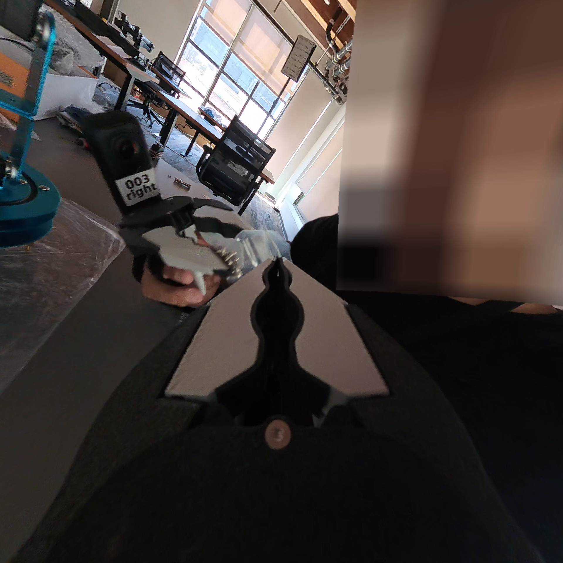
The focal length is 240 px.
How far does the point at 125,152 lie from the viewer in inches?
8.35

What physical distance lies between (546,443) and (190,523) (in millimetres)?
260

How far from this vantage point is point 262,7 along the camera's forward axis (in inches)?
173.78

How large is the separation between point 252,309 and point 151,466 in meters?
0.054

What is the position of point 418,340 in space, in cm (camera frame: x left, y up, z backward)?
(-14.2, -6.1, -24.5)

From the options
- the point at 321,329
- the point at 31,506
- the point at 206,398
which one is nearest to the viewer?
the point at 206,398

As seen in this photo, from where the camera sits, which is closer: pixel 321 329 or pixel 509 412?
pixel 321 329

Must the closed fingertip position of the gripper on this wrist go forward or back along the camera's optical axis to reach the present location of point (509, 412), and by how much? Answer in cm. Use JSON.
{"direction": "forward", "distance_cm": 3.6}

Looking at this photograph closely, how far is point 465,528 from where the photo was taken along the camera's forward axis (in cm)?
4.0

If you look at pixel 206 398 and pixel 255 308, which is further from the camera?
pixel 255 308

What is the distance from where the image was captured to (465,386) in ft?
0.686

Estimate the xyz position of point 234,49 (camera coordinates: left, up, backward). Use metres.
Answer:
(0.954, 4.726, -4.816)

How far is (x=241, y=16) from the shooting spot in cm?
455.6

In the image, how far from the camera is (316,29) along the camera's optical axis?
14.393 feet

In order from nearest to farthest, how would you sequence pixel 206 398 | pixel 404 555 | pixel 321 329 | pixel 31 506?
pixel 404 555 < pixel 206 398 < pixel 321 329 < pixel 31 506

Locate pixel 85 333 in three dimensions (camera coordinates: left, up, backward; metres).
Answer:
(0.188, -0.050, -0.226)

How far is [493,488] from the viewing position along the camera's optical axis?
0.160ft

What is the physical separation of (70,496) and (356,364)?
0.071 metres

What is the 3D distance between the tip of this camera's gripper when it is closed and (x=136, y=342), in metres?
0.201

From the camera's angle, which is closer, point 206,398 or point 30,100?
point 206,398

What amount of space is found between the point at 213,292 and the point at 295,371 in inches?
7.86

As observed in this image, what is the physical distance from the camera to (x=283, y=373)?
0.315 meters

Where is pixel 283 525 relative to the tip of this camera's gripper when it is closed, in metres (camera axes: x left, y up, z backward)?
(0.000, -0.056, 0.113)

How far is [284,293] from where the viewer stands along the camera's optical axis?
0.123m

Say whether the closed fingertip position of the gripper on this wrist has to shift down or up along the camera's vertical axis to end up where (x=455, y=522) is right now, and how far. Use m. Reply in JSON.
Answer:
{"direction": "down", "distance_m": 0.055}

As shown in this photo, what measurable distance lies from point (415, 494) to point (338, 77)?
6.598 meters

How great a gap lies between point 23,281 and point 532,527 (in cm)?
45.1
